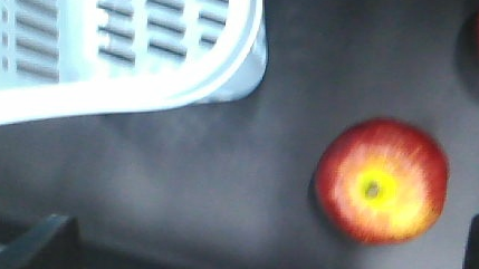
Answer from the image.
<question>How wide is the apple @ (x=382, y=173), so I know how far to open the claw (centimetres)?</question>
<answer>7.7 cm</answer>
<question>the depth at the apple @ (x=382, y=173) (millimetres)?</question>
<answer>311 mm</answer>
